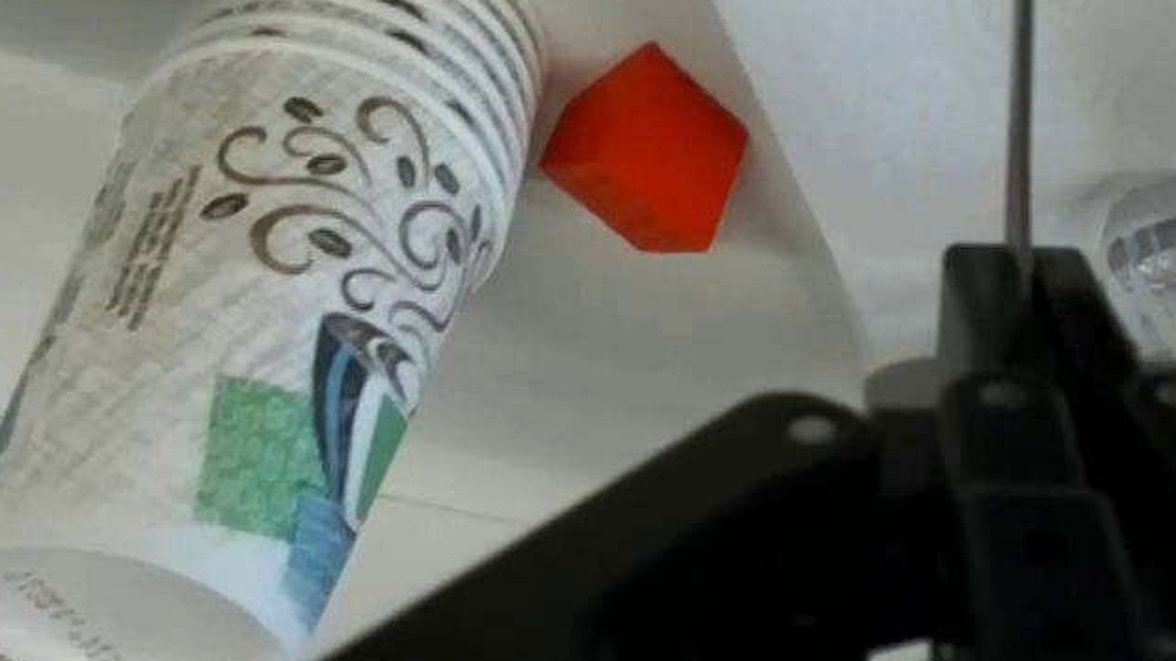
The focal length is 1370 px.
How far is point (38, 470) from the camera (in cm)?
22.6
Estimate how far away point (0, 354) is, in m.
0.46
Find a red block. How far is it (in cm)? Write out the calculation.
Pixel: (644, 149)
Opposite edges: (581, 91), (721, 222)
Size in pixels = sqrt((721 - 581)^2 + (222 - 91)^2) = 192 px
Physical size: about 5.0 cm
Depth = focal length * physical size / size in pixels = 1370 * 5.0 / 192 = 35.7 cm
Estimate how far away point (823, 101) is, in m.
0.34
